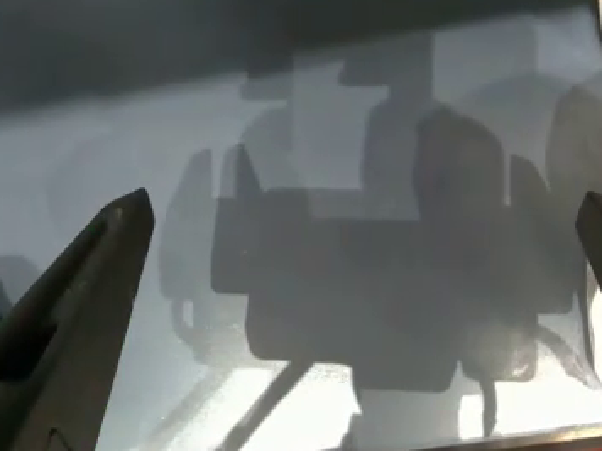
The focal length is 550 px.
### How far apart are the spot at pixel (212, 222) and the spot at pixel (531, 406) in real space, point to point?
12.0 cm

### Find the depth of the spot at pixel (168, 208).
19.5 cm

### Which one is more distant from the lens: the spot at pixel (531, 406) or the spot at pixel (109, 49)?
The spot at pixel (109, 49)

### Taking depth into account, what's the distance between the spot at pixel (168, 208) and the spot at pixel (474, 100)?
11.0 cm

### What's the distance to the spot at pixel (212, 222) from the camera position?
19.2 cm

